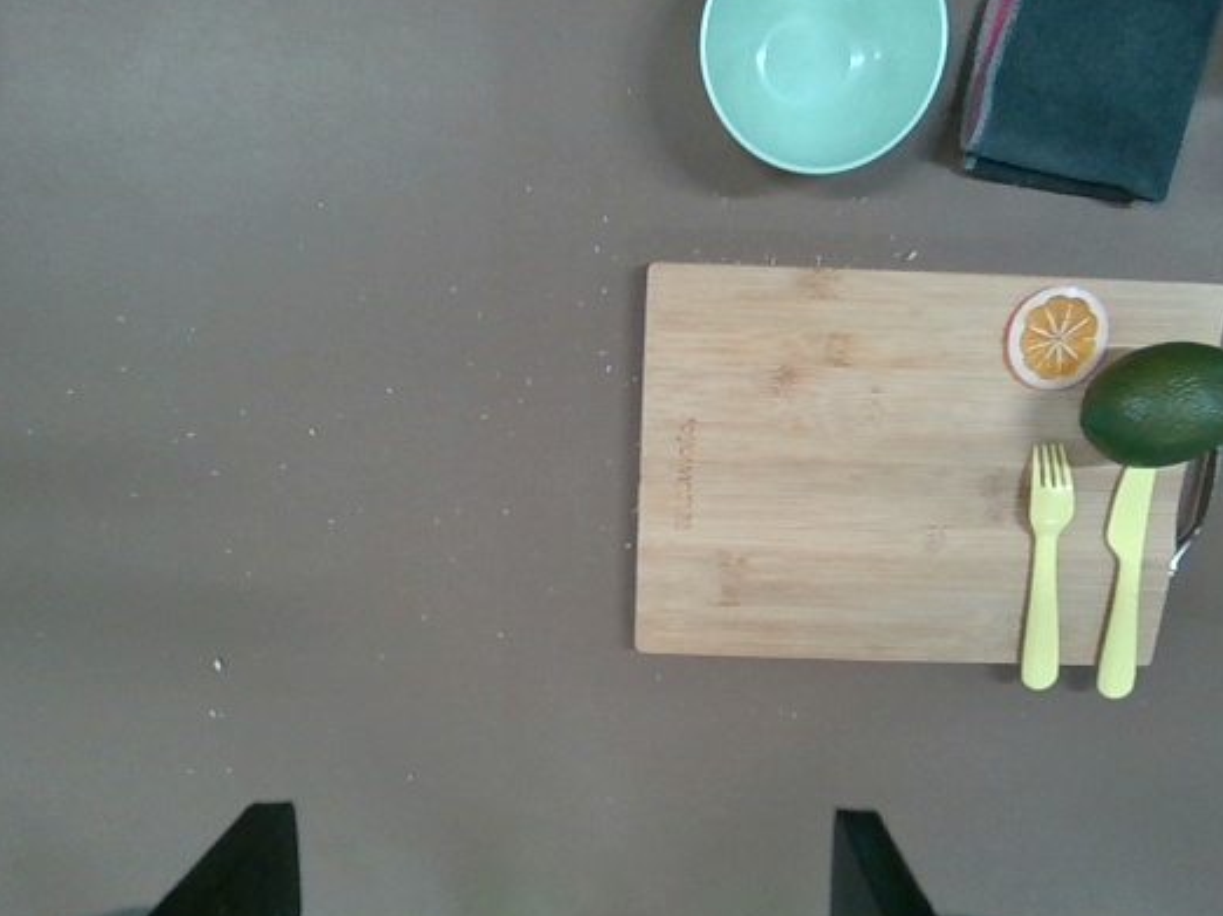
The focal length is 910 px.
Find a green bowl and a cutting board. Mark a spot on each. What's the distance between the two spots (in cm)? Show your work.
Green bowl: at (823, 26), depth ≈ 46.9 cm
Cutting board: at (844, 427), depth ≈ 52.7 cm
Offset in the image plane ≈ 20.6 cm
Depth offset = 52.7 − 46.9 = 5.8 cm
Total distance = √(offset in the image plane² + depth offset²) = √(20.6² + 5.8²) = 21.4 cm
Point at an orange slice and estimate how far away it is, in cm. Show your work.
Position in the image: (1057, 331)
Edges: (1057, 286), (1057, 387)
Span in the image = 387 − 286 = 101 px
Actual span ≈ 5.6 cm
Distance = focal length × actual span ÷ span in the image = 910 × 5.6 ÷ 101 = 50.5 cm
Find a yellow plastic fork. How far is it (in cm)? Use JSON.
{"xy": [1053, 490], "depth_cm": 52.4}
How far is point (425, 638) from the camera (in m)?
0.59
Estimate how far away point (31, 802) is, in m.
0.62
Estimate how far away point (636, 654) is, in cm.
58.7
